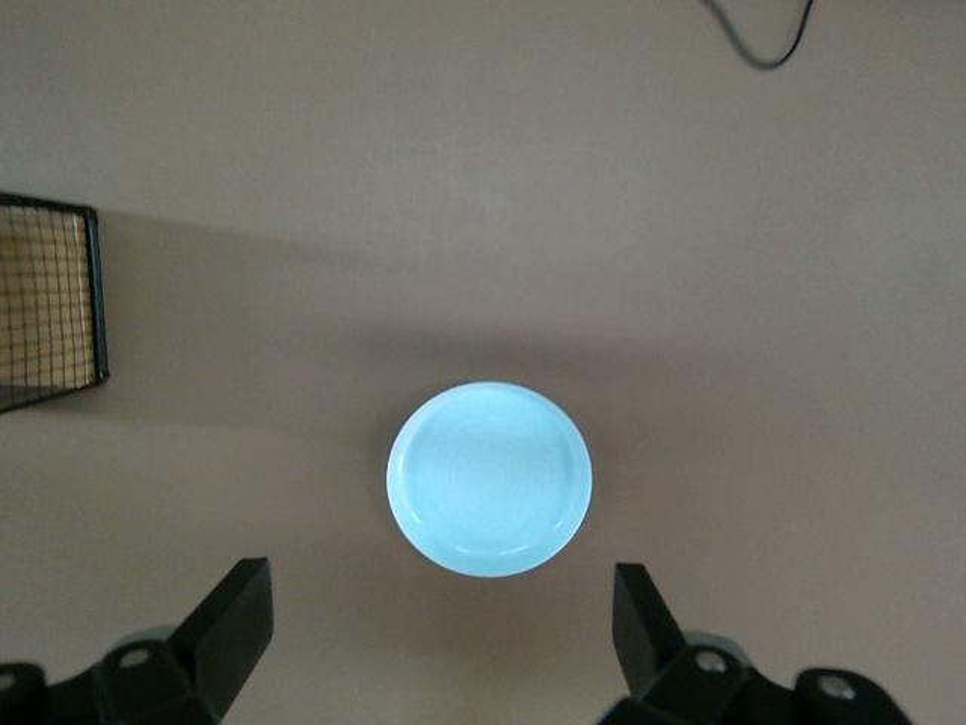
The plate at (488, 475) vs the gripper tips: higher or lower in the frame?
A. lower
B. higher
B
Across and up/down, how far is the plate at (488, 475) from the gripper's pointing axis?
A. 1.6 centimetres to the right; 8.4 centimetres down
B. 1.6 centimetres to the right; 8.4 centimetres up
A
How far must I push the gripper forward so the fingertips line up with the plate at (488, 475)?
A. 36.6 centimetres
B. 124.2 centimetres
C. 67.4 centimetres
A
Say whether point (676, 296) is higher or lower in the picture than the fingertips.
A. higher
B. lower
A
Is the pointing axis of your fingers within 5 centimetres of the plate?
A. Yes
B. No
B
